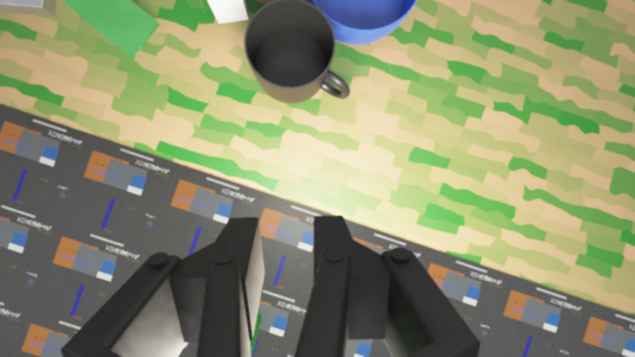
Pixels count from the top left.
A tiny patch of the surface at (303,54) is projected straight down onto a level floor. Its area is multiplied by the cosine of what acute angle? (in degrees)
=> 0°.
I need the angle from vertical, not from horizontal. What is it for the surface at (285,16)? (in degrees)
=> 1°.
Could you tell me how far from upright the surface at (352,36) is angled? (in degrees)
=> 3°.
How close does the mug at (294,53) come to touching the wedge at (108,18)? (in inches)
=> 4.8 inches.
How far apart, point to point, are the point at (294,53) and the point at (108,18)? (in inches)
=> 8.9 inches.
